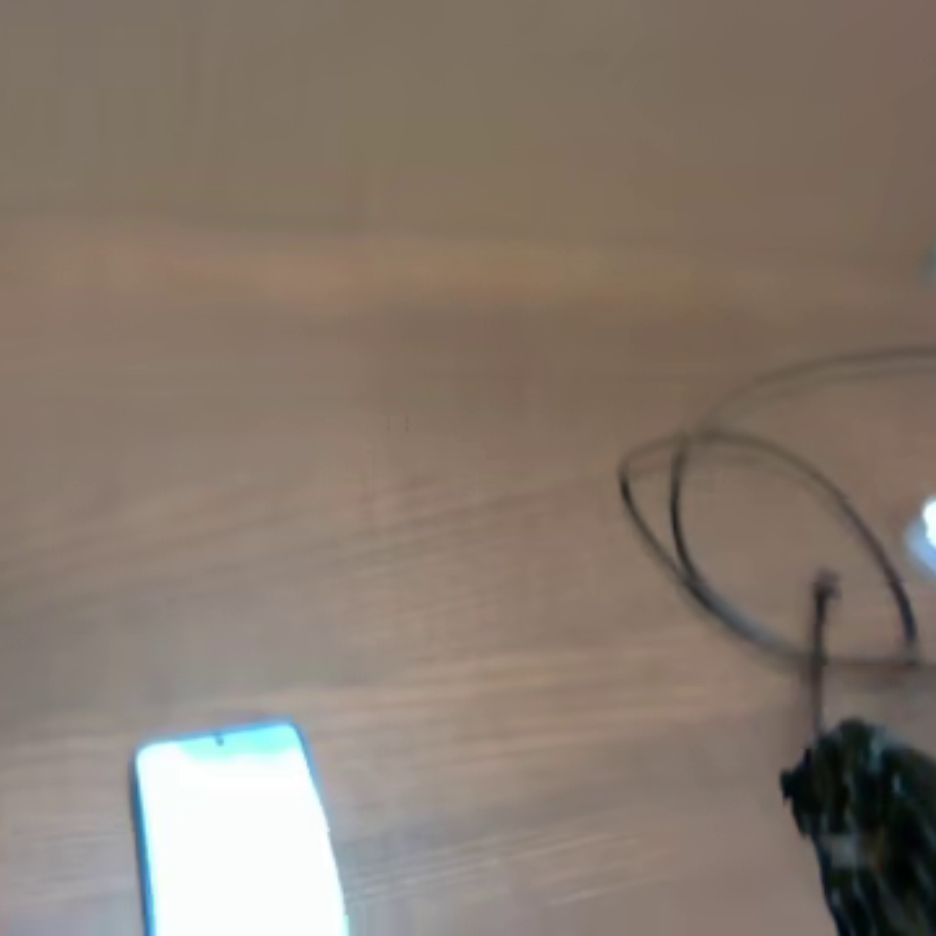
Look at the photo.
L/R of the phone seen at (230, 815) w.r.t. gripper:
left
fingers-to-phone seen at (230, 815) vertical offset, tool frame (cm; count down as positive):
21.3
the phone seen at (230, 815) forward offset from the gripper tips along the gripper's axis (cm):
18.2
